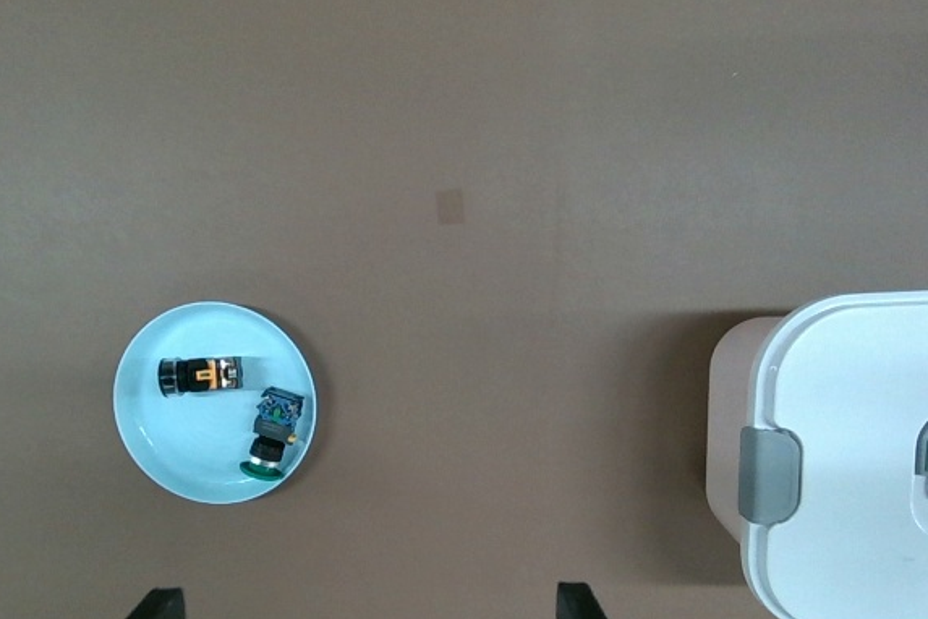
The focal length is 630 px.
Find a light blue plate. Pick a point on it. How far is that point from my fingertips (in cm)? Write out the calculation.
Where the fingertips would meet: at (375, 597), depth ≈ 16.4 cm
Light blue plate: at (188, 441), depth ≈ 58.4 cm
Ahead = object depth − fingertip depth = 58.4 − 16.4 = 42.0 cm
Right of the fingertips ≈ -20.1 cm
Down from the fingertips ≈ 1.4 cm
Total distance = √(ahead² + right² + down²) = √(42.0² + (-20.1)² + 1.4²) = 46.6 cm
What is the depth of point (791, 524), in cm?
41.9
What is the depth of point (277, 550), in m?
0.596
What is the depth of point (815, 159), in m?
0.536
